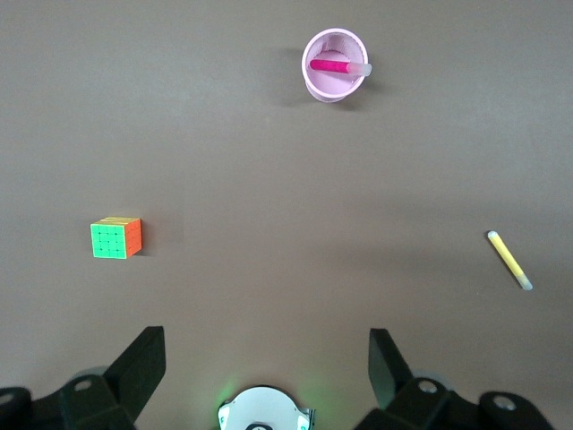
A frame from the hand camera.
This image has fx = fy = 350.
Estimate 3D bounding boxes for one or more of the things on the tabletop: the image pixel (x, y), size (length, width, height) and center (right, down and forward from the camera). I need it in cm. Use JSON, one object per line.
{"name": "rubik's cube", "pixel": [114, 237], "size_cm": [6.8, 6.7, 5.5], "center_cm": [-30.0, 3.7, 62.3]}

